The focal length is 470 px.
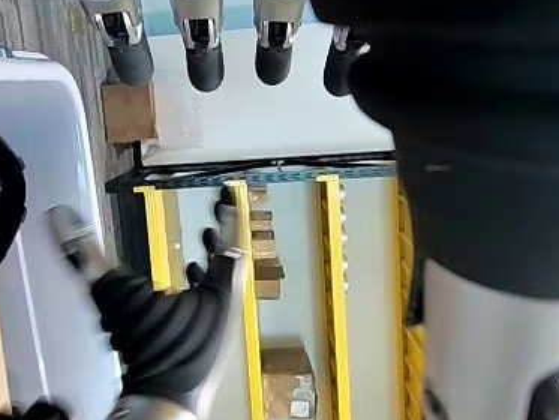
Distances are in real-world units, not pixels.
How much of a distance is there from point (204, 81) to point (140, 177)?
1.368 metres

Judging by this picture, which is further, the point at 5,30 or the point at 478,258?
the point at 5,30

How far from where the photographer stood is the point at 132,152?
62.31 inches

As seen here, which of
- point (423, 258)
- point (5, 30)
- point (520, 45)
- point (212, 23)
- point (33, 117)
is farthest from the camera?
point (5, 30)

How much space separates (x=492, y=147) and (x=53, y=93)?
0.400 metres

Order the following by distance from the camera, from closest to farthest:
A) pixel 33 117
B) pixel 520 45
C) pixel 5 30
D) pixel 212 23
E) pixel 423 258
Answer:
pixel 520 45 < pixel 423 258 < pixel 212 23 < pixel 33 117 < pixel 5 30

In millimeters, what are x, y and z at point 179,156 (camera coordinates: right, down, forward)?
(-356, -188, 1631)

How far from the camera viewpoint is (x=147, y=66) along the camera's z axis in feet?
0.581

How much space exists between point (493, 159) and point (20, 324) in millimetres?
456

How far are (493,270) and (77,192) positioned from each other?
15.90 inches

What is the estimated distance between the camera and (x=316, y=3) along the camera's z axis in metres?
0.070

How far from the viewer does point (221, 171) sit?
153.7 cm

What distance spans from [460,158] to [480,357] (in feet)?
0.111

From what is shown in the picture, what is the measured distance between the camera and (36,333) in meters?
0.423

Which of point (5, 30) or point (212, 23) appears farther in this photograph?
point (5, 30)

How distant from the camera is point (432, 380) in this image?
0.087 metres

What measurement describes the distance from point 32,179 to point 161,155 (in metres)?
1.256

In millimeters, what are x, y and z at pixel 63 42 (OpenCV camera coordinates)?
(-559, -434, 1153)

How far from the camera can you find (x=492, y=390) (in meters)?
0.078

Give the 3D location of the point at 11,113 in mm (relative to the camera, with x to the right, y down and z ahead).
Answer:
(-224, -81, 369)

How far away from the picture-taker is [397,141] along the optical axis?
0.229ft

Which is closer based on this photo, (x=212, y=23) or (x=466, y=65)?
(x=466, y=65)

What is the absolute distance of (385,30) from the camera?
0.061 m
